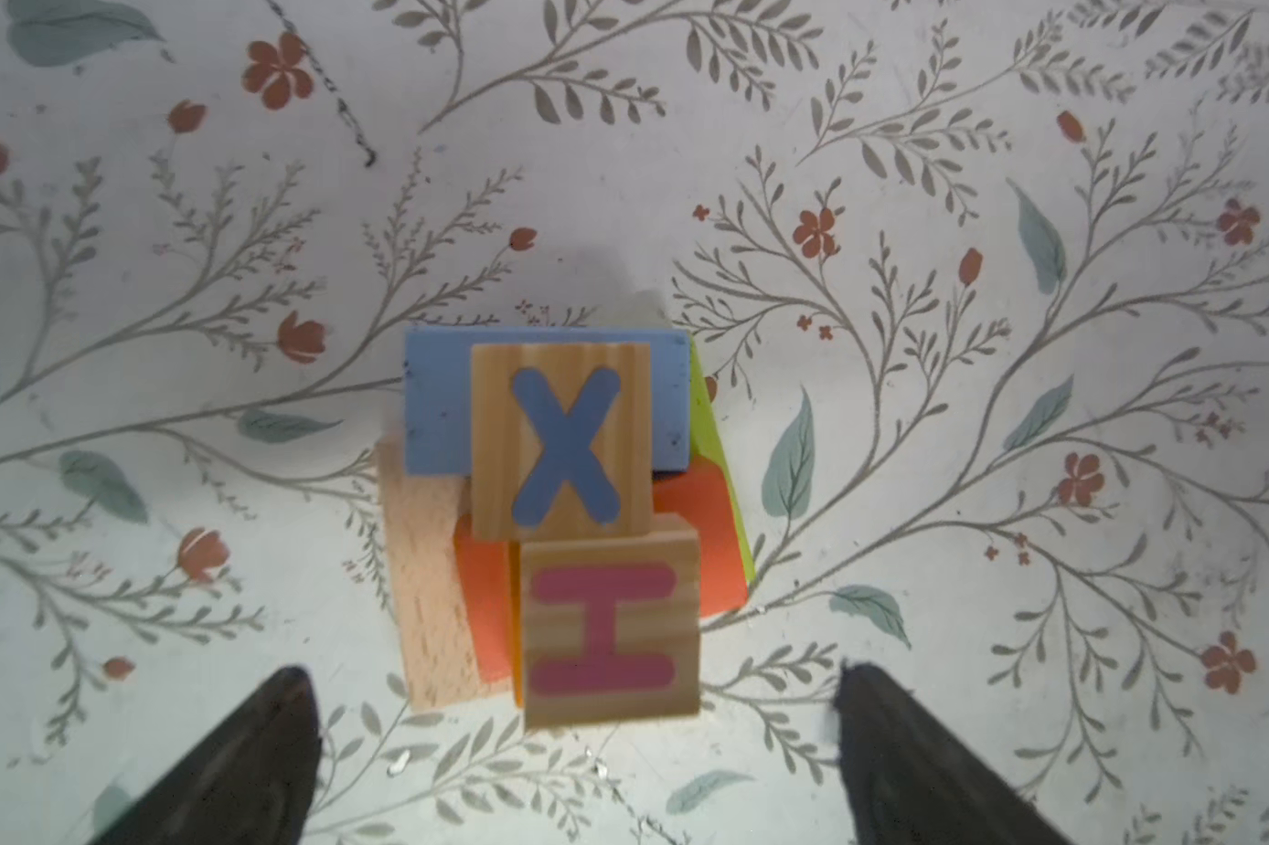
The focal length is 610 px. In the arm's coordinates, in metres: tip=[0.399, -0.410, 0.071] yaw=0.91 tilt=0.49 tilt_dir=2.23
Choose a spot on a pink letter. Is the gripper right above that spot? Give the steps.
Pink letter: pixel (602, 586)
Going straight down, the gripper lands at: (576, 689)
Error right in the picture ≈ 0.004 m
Error up in the picture ≈ 0.016 m
Picture right, in the arm's axes = (cos(yaw), sin(yaw)) = (cos(0.91), sin(0.91)) = (0.614, 0.790)
Picture up, in the arm's axes = (-sin(yaw), cos(yaw)) = (-0.790, 0.614)
Move = error right × picture right + error up × picture up = 0.004 × (0.614, 0.790) + 0.016 × (-0.790, 0.614) = (-0.010, 0.013) m
Target = tip + move = (0.399, -0.410) + (-0.010, 0.013) = (0.389, -0.397) m
Length of the move = √((-0.010)² + 0.013²) = 0.016 m
Lined up (within 0.02 m)? 0.016 < 0.02, so yes
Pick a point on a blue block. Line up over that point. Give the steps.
Blue block: pixel (437, 345)
Going straight down, the gripper lands at: (576, 689)
Error right in the picture ≈ -0.024 m
Error up in the picture ≈ 0.052 m
Picture right, in the arm's axes = (cos(yaw), sin(yaw)) = (cos(0.91), sin(0.91)) = (0.614, 0.790)
Picture up, in the arm's axes = (-sin(yaw), cos(yaw)) = (-0.790, 0.614)
Move = error right × picture right + error up × picture up = -0.024 × (0.614, 0.790) + 0.052 × (-0.790, 0.614) = (-0.056, 0.013) m
Target = tip + move = (0.399, -0.410) + (-0.056, 0.013) = (0.343, -0.397) m
Length of the move = √((-0.056)² + 0.013²) = 0.057 m
Already lined up (within 0.02 m)? 0.057 ≥ 0.02, so no
